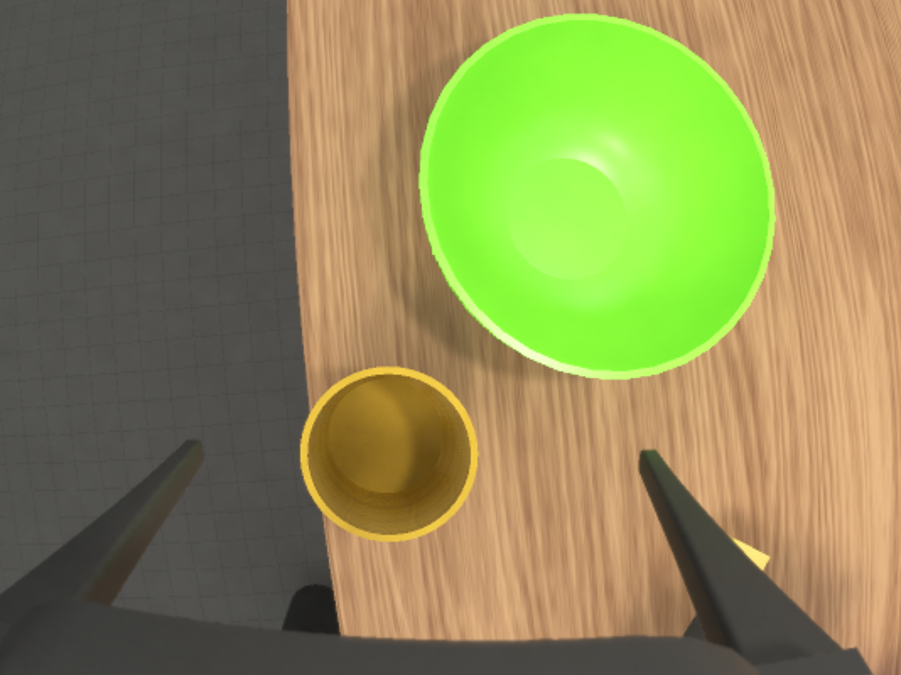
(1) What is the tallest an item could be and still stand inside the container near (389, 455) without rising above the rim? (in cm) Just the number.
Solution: 6
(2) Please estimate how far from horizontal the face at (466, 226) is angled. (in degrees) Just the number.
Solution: 47
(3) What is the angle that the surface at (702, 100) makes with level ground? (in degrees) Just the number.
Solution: 77
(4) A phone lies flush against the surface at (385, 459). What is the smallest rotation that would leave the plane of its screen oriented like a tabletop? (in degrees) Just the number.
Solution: 0
